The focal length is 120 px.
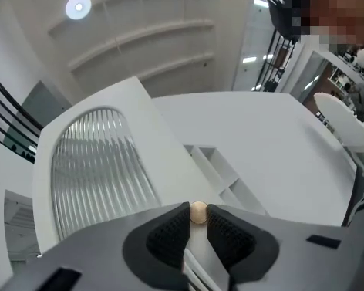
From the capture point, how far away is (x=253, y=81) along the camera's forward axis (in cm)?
472.6

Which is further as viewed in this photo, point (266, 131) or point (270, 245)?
point (266, 131)

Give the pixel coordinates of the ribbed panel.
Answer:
[95, 175]

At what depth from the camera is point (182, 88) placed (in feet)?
16.374

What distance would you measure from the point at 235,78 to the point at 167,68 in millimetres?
3018

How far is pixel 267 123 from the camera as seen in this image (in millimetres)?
1123

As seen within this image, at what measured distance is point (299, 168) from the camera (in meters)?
0.752

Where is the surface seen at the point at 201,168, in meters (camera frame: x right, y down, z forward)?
(0.114, 0.136, 0.666)

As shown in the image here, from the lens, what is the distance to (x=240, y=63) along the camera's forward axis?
3949 mm

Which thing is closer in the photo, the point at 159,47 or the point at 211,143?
the point at 211,143

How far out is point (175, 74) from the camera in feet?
14.465

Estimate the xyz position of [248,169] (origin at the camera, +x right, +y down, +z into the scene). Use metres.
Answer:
(0.529, 0.194, 0.826)

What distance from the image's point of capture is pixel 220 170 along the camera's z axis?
2.897 feet

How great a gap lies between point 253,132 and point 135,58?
4452 millimetres

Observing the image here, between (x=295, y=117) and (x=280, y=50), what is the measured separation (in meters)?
3.569

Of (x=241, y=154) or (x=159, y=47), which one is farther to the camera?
(x=159, y=47)

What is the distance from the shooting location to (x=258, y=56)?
379.9 centimetres

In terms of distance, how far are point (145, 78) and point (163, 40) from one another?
1521 mm
